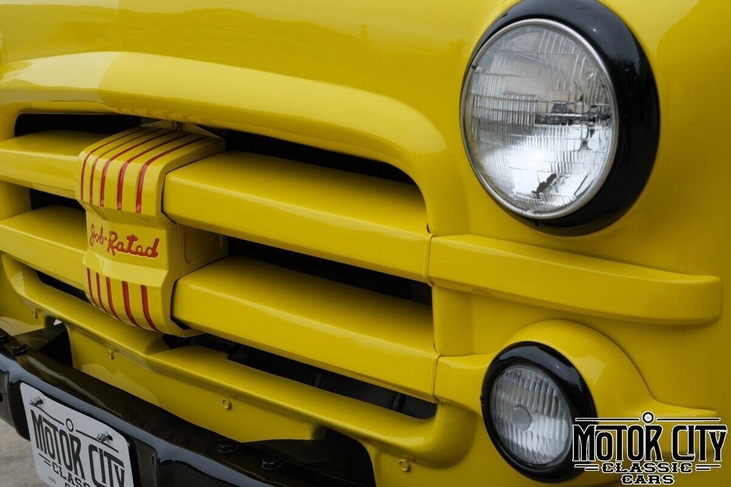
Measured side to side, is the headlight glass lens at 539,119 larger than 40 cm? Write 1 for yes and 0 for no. 0
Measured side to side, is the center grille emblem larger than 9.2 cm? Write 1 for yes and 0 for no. 1
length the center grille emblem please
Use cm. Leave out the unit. 22
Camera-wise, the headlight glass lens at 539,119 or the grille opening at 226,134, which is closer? headlight glass lens
